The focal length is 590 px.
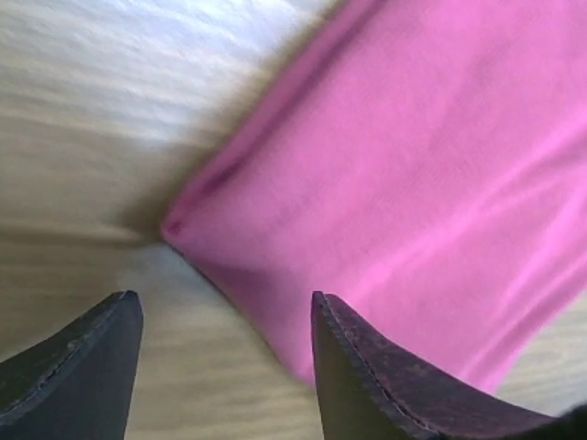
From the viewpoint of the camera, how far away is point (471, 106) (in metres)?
0.192

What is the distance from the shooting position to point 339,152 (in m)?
0.167

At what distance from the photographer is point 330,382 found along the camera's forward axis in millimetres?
112

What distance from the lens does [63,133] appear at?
129mm

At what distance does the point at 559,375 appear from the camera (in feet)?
1.212

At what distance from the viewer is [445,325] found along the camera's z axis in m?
0.227

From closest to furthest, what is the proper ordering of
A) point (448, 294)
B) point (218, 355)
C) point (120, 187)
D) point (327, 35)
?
point (120, 187) < point (327, 35) < point (218, 355) < point (448, 294)

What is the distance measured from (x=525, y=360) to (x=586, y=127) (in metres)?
0.153

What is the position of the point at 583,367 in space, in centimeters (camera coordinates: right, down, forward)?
(18.8, 9.7, 39.0)

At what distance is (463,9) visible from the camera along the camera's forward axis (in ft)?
0.589

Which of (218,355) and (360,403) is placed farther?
(218,355)

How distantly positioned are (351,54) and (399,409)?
0.112 meters

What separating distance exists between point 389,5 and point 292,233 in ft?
0.223

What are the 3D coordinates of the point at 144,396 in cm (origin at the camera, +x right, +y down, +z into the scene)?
(-4.5, 5.4, 17.3)

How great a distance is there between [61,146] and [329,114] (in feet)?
0.233

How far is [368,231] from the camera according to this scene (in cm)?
18.5

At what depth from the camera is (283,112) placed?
0.522 feet

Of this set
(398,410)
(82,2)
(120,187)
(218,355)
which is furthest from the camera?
(218,355)

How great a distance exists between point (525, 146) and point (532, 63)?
28 mm

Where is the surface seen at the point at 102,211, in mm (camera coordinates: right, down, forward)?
(-48, -2, 142)

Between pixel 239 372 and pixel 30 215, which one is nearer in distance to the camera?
pixel 30 215

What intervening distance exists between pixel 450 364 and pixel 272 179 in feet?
0.411

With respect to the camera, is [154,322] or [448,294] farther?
[448,294]
